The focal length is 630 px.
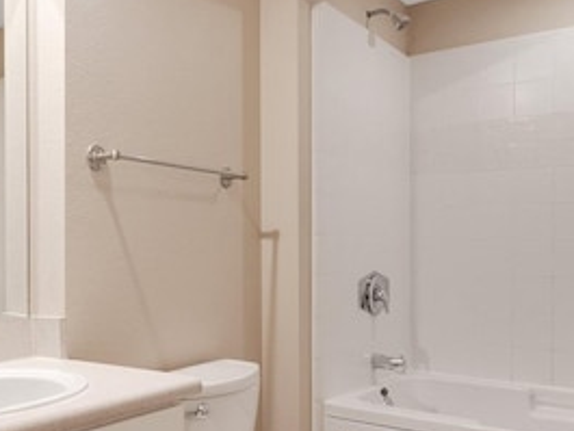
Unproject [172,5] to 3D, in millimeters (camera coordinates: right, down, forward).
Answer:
(-394, -694, 2101)

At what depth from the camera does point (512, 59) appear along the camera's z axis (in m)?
3.28

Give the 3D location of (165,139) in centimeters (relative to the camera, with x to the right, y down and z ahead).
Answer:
(-41, -25, 205)

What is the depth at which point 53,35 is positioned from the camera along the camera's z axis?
1717mm

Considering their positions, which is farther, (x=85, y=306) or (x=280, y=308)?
(x=280, y=308)

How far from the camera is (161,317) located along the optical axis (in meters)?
2.00

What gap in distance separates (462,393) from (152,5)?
2.30 metres

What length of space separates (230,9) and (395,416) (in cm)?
164

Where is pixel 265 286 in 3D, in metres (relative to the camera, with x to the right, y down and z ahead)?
(-0.10, 0.29, 2.51)

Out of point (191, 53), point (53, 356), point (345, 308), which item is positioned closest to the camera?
point (53, 356)

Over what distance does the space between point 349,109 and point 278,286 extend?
91 cm

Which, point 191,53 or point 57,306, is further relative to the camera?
point 191,53

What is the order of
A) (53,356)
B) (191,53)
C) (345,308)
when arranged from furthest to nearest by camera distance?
(345,308), (191,53), (53,356)

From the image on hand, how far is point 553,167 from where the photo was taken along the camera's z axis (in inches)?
125

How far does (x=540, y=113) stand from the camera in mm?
3223

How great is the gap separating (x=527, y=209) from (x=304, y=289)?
4.26 ft

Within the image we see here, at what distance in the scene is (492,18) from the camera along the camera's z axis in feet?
10.9

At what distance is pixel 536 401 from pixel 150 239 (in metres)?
2.04

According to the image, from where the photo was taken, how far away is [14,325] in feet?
5.37

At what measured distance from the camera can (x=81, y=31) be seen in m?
1.75

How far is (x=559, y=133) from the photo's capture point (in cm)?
317

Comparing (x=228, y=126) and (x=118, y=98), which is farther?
(x=228, y=126)

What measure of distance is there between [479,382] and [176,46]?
2.17 meters
